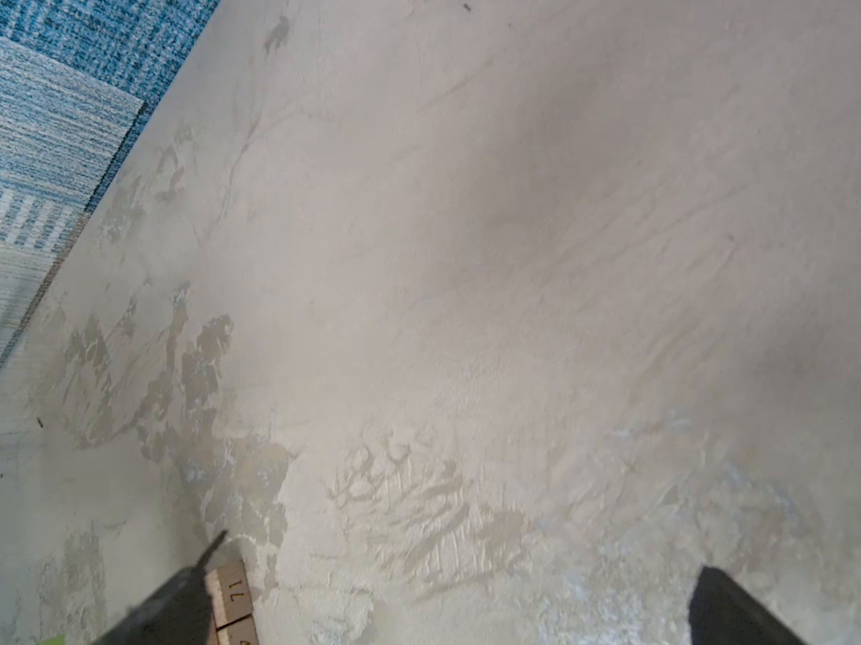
Input: Along the gripper's pointing direction, would the tan cube at pixel (227, 584) lie beyond a 200mm advance? (yes/no)
Output: no
Input: Q: lateral offset of the tan cube at pixel (227, 584) from the end effector's fingertips. I need it in mm. Answer in a sentence.
Output: The lateral move that lines the hand up with the tan cube at pixel (227, 584) is 110mm left.
